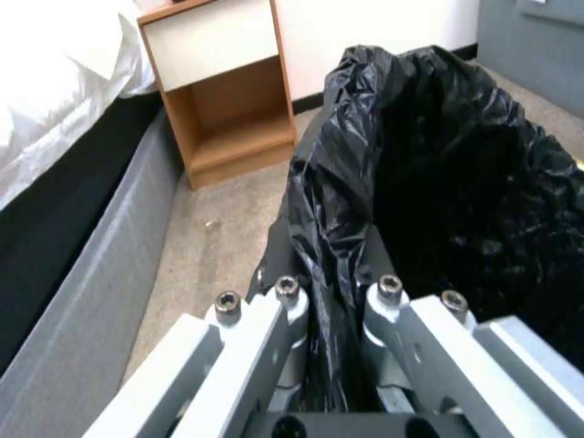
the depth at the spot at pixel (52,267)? Roughly 0.527m from the viewpoint.
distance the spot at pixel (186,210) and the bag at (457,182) The distance is about 0.927m.
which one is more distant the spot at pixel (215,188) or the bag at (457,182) the spot at pixel (215,188)
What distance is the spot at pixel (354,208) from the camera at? Maybe 0.113m.
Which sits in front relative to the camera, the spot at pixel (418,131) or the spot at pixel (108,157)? The nearer one is the spot at pixel (418,131).
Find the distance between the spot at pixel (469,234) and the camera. 0.208m.
